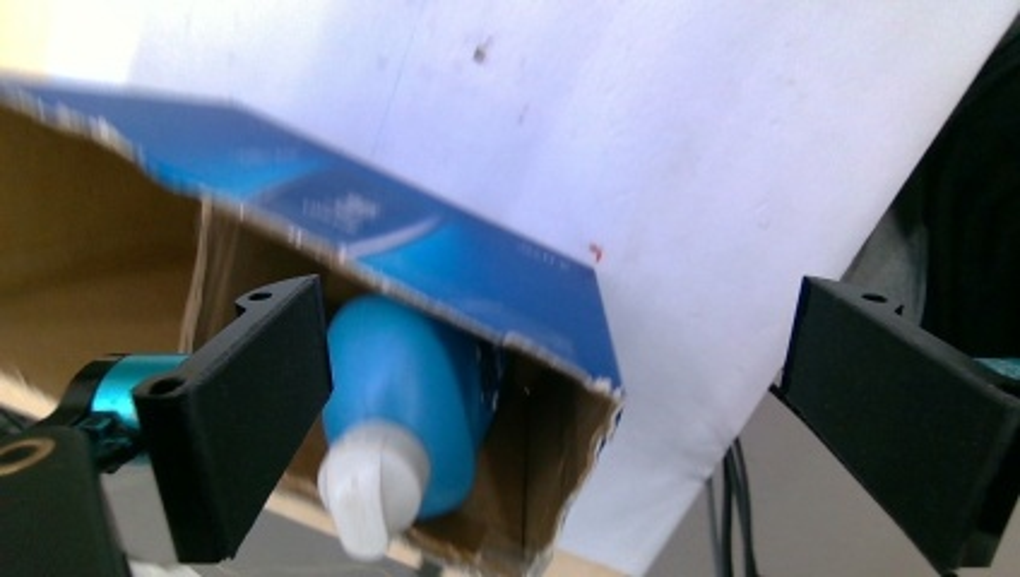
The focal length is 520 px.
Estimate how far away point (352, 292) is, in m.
0.34
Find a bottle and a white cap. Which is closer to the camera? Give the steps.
Bottle: at (410, 409), depth ≈ 18.2 cm
White cap: at (374, 472), depth ≈ 15.8 cm
Compare the depths: 15.8 < 18.2
Answer: white cap
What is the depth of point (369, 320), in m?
0.19
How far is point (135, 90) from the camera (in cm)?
32.1
